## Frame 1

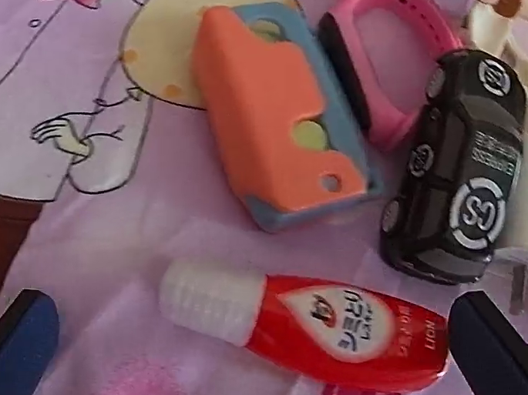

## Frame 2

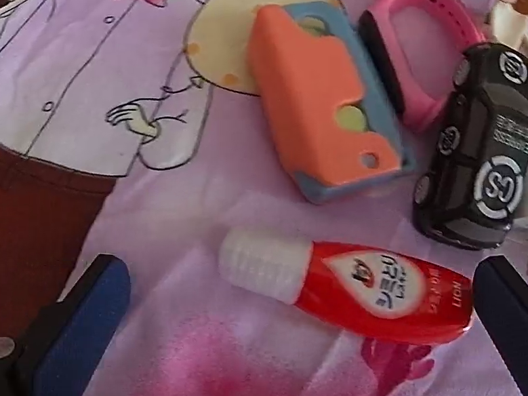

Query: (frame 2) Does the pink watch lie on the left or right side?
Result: Right.
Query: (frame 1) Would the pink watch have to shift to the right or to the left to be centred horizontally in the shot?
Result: Left.
